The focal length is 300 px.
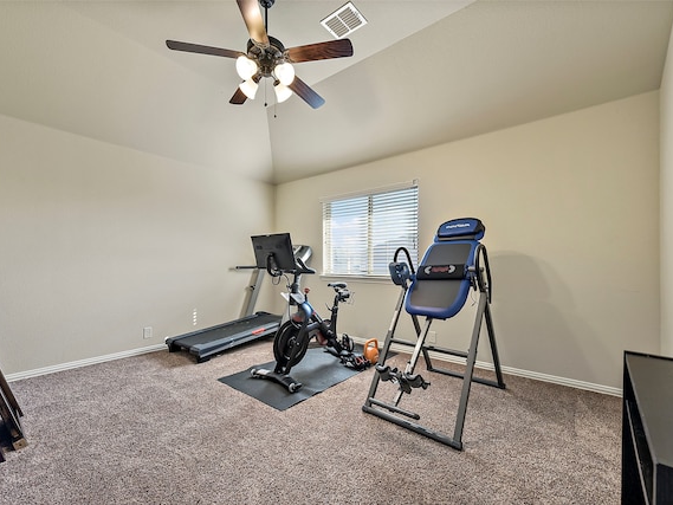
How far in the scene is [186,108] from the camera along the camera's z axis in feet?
11.7

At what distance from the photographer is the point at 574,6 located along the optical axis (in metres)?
2.21

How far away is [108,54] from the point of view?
2.79 meters

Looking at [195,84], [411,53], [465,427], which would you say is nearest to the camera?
[465,427]

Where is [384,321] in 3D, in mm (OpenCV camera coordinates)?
(646, 927, 4074)

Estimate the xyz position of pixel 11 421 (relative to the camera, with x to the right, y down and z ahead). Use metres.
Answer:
(-2.13, 1.11, 1.89)

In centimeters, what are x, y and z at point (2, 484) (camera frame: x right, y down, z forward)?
(-182, 126, 157)

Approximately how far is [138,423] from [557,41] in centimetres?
437

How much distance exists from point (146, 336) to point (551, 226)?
4827 mm

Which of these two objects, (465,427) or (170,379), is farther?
(170,379)

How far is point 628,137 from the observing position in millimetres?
2667

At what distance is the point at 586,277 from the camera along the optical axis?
9.29 feet

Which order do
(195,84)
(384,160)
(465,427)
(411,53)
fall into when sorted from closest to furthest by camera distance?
(465,427) < (411,53) < (195,84) < (384,160)

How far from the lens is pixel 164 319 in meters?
3.99

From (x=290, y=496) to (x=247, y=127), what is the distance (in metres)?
4.13

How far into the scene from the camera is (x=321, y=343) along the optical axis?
347 cm

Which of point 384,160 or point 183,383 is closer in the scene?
point 183,383

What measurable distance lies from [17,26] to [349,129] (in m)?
3.17

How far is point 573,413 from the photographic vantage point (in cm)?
240

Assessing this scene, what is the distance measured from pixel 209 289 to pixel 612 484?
450cm

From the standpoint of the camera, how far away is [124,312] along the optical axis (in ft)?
11.9

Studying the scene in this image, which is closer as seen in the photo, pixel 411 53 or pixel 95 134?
pixel 411 53

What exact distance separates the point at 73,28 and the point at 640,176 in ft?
16.4
